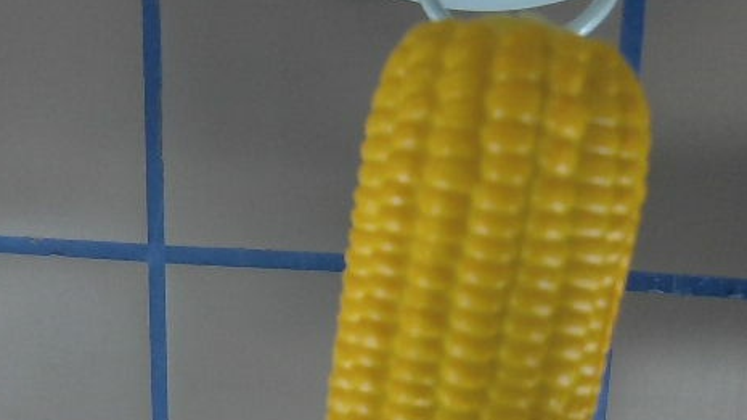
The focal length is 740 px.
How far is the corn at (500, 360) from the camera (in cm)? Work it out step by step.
Real size ≈ 4.7 cm
Opposite edges: (336, 336), (601, 375)
Size in pixels = sqrt((601 - 336)^2 + (375 - 336)^2) = 268 px
Distance = focal length * real size / size in pixels = 740 * 4.7 / 268 = 13.0 cm
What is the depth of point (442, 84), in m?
0.12
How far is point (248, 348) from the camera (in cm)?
40.7
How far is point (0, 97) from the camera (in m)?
0.40
